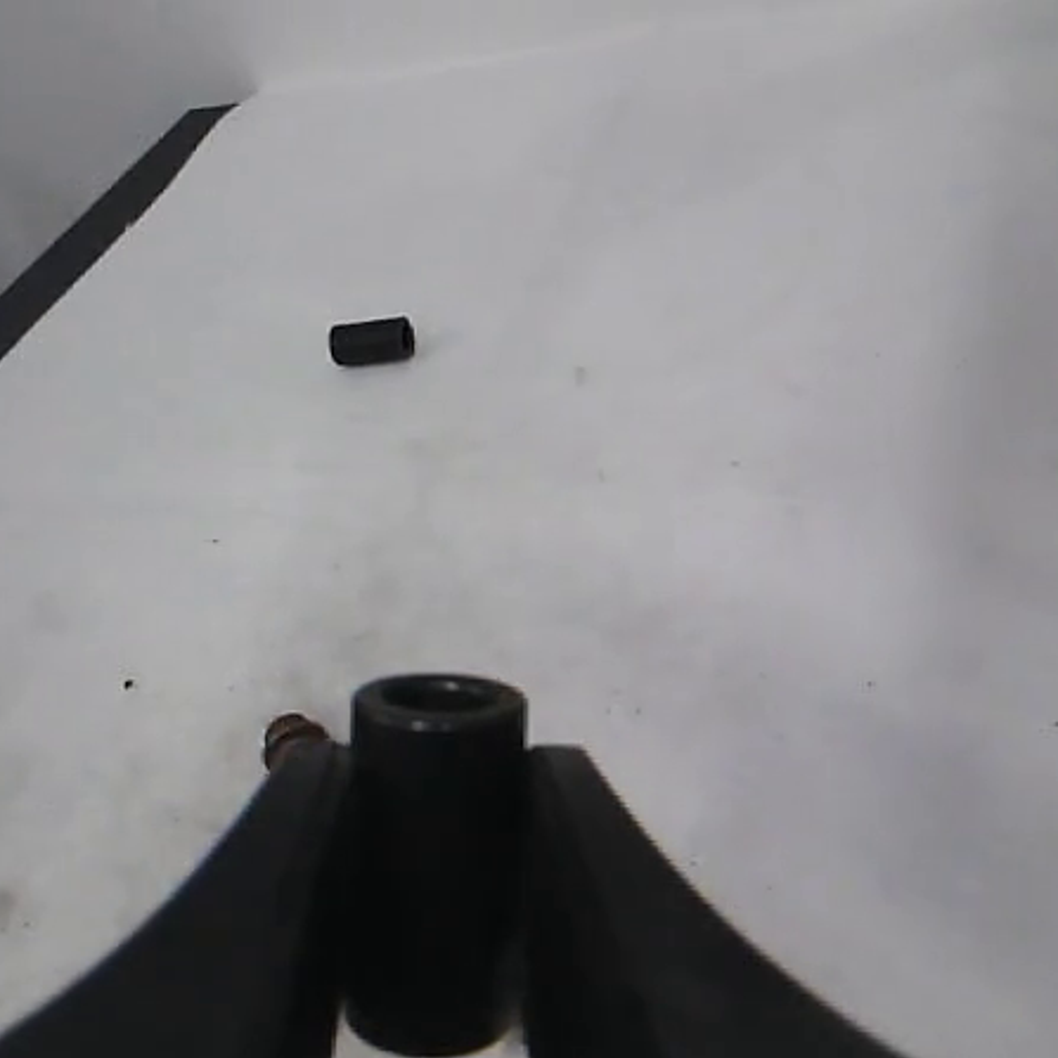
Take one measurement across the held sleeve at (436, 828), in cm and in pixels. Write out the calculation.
Physical size: about 3.6 cm
Edges: (426, 1057), (443, 674)
Size in the image = sqrt((443 - 426)^2 + (1057 - 674)^2) = 383 px
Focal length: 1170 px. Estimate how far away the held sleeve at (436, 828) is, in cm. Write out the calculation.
Distance = focal length * physical size / size in the image = 1170 * 3.6 / 383 = 11.0 cm
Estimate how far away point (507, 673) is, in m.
0.35
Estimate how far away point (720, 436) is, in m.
0.40
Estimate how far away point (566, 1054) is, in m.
0.09
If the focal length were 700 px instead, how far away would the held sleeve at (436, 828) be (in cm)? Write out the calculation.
Distance = focal length * physical size / size in the image = 700 * 3.6 / 383 = 6.6 cm
